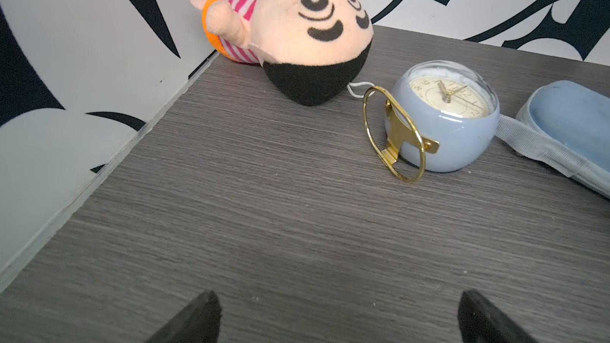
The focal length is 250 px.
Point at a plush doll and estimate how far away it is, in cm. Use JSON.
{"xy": [291, 33], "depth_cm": 20.4}
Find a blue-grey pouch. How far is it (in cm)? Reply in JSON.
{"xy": [607, 143], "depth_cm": 19.1}
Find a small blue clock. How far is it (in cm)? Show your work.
Location: (447, 120)
Edges: (409, 69), (458, 169)
Span in pixels = √((458 - 409)² + (169 - 69)²) = 111 px
True span ≈ 8.4 cm
Depth = focal length × true span / span in pixels = 250 × 8.4 / 111 = 18.9 cm
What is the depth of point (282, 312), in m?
0.144
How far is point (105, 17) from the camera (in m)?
0.233
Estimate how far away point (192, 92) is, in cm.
27.1
